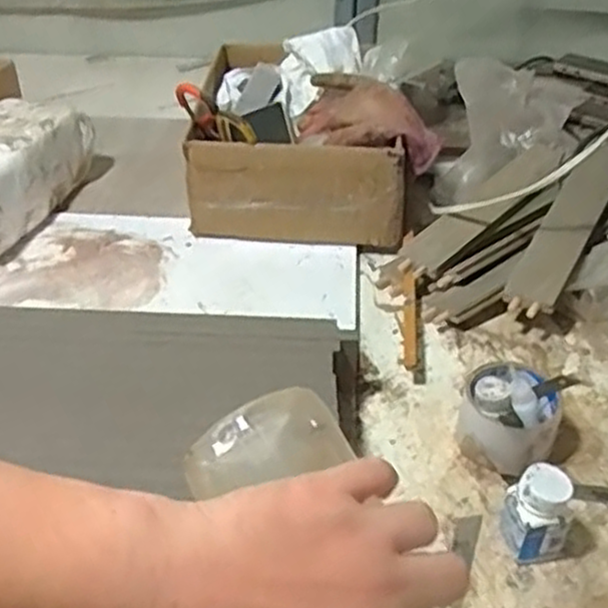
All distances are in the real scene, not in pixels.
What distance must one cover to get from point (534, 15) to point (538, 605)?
3.678 feet

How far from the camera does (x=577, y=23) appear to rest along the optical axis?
1370 mm

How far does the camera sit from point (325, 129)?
0.907 meters

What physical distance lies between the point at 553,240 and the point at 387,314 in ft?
0.650

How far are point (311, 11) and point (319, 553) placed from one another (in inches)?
48.18

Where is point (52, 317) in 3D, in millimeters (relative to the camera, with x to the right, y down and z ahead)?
(-231, 12, 693)

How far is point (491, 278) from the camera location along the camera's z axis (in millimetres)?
834

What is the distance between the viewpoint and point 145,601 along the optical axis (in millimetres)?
245

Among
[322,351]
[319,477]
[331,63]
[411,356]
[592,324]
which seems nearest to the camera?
[319,477]

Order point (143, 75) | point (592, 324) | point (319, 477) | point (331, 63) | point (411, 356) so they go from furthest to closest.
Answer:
point (143, 75)
point (331, 63)
point (592, 324)
point (411, 356)
point (319, 477)

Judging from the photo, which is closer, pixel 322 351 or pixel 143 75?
pixel 322 351

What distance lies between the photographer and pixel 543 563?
580 millimetres

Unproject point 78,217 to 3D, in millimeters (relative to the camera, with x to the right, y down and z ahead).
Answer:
(-288, -110, 968)

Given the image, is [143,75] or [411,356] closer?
[411,356]

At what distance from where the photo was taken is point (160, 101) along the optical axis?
1.261m

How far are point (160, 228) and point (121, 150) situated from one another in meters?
0.274

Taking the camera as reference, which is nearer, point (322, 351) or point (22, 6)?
point (322, 351)

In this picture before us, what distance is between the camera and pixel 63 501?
0.834 feet

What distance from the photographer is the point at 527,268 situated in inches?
31.89

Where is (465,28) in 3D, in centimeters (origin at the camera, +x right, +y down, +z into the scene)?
(28.5, -48.6, 136.4)

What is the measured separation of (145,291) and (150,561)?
60.8 centimetres

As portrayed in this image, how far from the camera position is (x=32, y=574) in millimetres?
236

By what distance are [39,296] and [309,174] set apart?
1.074ft
